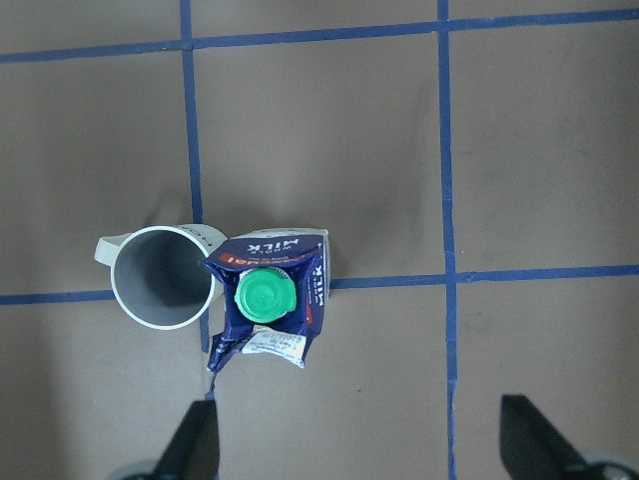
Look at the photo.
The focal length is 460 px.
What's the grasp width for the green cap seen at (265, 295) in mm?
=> 34mm.
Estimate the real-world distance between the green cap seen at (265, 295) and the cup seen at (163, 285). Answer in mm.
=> 217mm.
